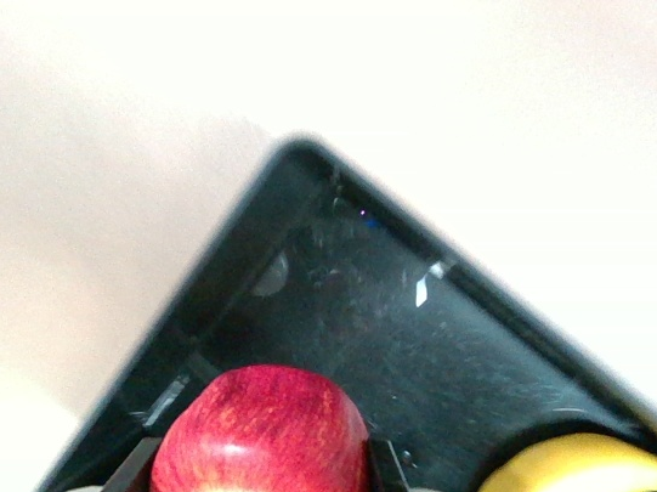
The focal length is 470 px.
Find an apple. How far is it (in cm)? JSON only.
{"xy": [259, 482], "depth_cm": 12.5}
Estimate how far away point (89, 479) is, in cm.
26.9
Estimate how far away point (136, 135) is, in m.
0.303
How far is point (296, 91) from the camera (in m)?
0.277
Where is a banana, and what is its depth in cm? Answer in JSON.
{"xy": [575, 476], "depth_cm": 25.4}
